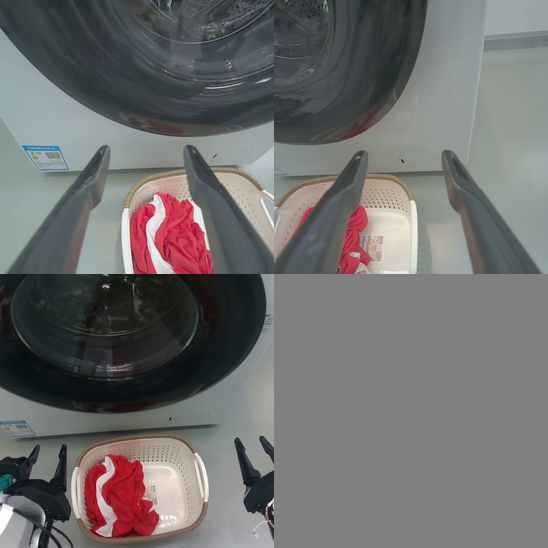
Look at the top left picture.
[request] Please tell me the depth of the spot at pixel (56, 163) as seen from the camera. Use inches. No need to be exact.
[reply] Roughly 17in.
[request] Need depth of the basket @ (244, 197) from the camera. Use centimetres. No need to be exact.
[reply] Roughly 40cm.
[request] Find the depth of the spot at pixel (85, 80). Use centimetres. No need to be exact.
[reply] It's about 23cm away.
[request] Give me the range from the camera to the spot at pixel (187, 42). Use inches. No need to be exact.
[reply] The depth is 10in.
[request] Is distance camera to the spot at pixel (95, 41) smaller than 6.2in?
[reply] no
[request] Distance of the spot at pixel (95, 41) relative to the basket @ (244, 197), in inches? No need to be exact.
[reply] Estimated: 17in.
